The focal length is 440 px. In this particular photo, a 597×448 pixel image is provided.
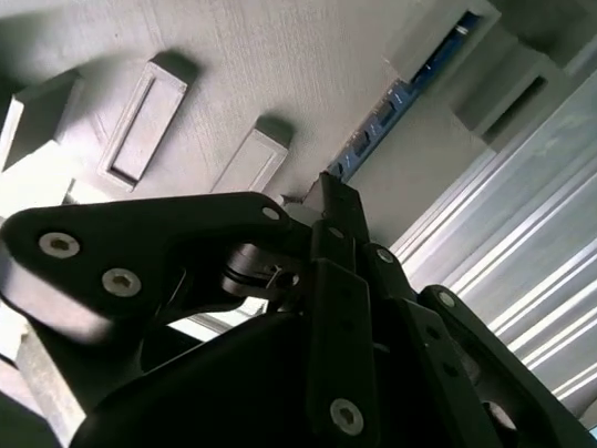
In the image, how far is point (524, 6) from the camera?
0.164 meters

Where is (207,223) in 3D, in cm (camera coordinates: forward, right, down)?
(10.2, -2.1, 0.0)

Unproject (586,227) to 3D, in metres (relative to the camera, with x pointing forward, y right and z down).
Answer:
(0.219, 0.146, 0.002)

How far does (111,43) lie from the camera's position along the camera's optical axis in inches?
6.86

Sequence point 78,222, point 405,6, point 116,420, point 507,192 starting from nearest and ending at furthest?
1. point 116,420
2. point 78,222
3. point 405,6
4. point 507,192

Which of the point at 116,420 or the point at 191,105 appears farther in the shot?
the point at 191,105

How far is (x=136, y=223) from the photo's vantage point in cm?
9.1

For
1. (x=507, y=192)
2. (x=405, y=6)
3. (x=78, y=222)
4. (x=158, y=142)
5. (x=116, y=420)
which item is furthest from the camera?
(x=507, y=192)

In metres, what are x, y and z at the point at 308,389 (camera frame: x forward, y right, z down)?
(0.067, 0.002, 0.026)

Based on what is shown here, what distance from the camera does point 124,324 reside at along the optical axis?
0.070m

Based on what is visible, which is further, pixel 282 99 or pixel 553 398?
pixel 282 99

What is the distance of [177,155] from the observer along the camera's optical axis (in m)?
0.199

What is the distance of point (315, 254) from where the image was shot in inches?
4.36

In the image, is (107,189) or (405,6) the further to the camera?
(107,189)

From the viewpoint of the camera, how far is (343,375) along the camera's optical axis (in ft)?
0.241

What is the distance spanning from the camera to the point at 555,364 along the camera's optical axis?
271 mm

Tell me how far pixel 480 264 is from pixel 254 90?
14.7 cm

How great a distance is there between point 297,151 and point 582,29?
0.398 ft

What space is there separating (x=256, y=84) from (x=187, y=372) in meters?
0.138

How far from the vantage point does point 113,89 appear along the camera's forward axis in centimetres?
18.4

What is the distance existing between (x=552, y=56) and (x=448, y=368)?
14.7cm

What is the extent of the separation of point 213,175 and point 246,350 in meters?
0.136

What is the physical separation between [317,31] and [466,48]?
0.056 metres
